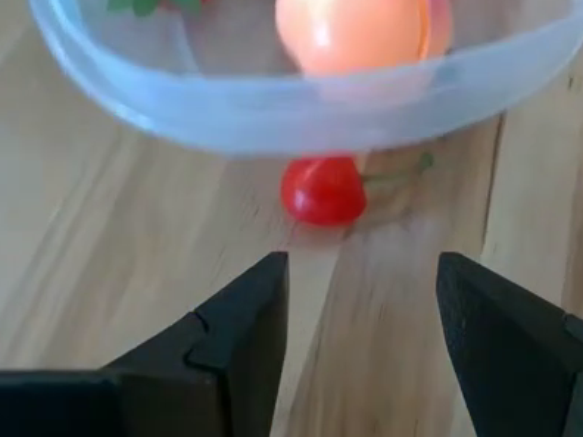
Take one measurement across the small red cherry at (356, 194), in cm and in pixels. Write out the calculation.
True size ≈ 1.7 cm
Endpoints: (355, 163), (357, 217)
Size in pixels = √((357 - 355)² + (217 - 163)²) = 54 px
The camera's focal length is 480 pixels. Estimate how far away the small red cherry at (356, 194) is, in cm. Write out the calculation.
Depth = focal length · true size / size in pixels = 480 · 1.7 / 54 = 15.1 cm
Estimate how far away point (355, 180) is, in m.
0.151
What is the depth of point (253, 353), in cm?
7.3
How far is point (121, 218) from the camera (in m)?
0.159
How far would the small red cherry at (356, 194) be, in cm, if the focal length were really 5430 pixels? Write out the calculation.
Depth = focal length · true size / size in pixels = 5430 · 1.7 / 54 = 170.9 cm
